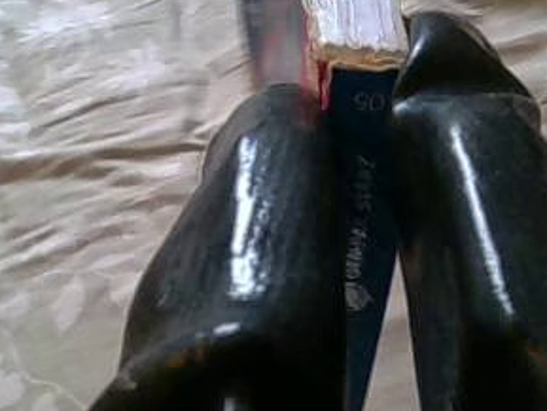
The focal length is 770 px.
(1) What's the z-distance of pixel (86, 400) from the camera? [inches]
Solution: Measured from the camera, pixel (86, 400) is 16.5 inches away.
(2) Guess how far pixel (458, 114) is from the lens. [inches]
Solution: Pixel (458, 114) has a depth from the camera of 2.8 inches.
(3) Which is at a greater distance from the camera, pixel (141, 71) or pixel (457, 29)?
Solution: Looking at pixel (141, 71) and pixel (457, 29), the one further back is pixel (141, 71).
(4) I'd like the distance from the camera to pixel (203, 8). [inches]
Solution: The photo places pixel (203, 8) at a depth of 24.8 inches.
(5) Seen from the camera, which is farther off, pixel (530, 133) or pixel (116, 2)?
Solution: Of pixel (530, 133) and pixel (116, 2), the one farther from the camera is pixel (116, 2).
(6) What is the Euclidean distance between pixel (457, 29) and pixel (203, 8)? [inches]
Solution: Pixel (203, 8) lies at a distance from pixel (457, 29) of about 22.5 inches.
